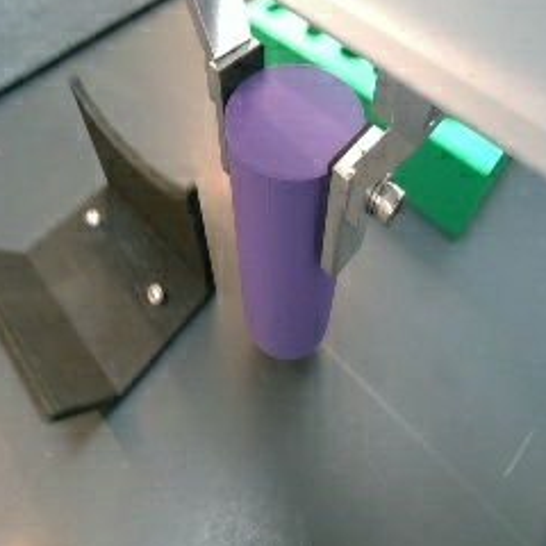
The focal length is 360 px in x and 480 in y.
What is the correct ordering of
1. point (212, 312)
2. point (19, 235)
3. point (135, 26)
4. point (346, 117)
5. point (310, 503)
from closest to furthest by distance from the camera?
point (346, 117) < point (310, 503) < point (212, 312) < point (19, 235) < point (135, 26)

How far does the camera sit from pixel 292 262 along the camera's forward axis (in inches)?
5.50

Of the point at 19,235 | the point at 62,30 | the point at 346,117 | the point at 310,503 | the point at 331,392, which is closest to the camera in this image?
the point at 346,117

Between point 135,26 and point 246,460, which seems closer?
point 246,460

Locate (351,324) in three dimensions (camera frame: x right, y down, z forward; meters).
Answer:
(0.051, 0.025, 0.230)

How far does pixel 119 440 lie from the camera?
0.199 meters

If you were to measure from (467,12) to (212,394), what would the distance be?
187 mm

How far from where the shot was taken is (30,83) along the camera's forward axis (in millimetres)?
356

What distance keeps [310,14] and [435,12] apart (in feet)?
0.100

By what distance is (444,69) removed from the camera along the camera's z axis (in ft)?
0.219

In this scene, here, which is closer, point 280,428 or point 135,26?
point 280,428

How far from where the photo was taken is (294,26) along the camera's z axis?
0.299 metres

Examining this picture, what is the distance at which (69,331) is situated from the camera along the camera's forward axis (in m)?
0.218

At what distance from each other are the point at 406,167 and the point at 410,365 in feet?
0.365

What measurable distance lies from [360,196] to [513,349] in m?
0.173

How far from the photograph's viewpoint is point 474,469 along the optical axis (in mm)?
190

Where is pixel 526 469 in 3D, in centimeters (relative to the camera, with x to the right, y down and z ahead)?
(13.6, 7.9, 19.0)

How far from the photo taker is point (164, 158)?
0.992 feet

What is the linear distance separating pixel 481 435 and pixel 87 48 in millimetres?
448

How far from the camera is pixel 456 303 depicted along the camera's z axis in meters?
0.235

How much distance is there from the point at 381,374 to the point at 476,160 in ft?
0.388

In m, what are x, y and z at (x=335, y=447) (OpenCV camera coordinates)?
(0.035, 0.072, 0.197)
